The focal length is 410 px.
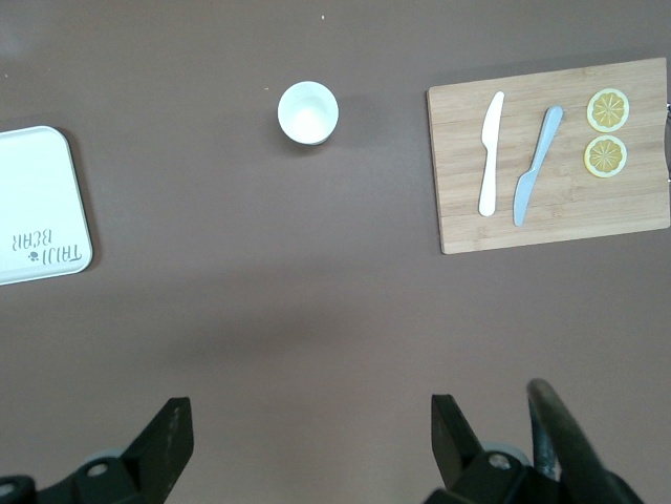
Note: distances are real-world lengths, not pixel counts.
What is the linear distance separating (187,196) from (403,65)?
36.9cm

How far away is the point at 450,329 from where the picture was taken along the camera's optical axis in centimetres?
61.7

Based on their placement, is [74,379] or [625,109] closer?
[625,109]

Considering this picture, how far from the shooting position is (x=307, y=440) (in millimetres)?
641

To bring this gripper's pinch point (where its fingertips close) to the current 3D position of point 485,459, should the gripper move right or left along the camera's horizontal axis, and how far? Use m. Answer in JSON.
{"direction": "right", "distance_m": 0.050}

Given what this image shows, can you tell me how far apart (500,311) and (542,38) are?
0.397 m

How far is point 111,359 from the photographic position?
0.634 m

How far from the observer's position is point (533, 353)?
2.030ft

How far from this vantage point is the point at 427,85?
58.1 cm

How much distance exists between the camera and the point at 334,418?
2.089ft

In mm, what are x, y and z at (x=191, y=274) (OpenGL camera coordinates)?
(-224, -32, -617)

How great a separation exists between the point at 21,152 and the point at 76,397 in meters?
0.386

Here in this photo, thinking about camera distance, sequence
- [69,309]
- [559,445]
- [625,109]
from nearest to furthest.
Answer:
[559,445] < [625,109] < [69,309]

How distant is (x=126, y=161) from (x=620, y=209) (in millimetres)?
729

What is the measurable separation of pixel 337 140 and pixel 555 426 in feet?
1.745

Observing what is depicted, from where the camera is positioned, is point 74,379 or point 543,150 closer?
point 543,150

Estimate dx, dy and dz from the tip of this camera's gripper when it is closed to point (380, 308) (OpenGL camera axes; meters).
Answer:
(0.074, -0.023, -0.453)

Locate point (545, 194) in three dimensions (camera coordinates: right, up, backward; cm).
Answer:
(29.9, 8.5, -58.1)

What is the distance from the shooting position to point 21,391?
25.32 inches

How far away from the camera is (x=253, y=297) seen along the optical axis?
0.619m

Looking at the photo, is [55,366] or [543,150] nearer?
[543,150]

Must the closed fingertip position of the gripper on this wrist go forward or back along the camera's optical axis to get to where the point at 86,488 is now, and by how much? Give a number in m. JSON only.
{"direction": "back", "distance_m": 0.067}

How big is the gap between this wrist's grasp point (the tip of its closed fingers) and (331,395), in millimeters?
496

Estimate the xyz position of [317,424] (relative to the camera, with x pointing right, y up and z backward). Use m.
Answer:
(-0.033, -0.270, -0.638)

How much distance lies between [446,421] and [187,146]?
0.576m

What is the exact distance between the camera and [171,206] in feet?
1.991

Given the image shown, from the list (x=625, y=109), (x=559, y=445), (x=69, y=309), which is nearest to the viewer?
(x=559, y=445)
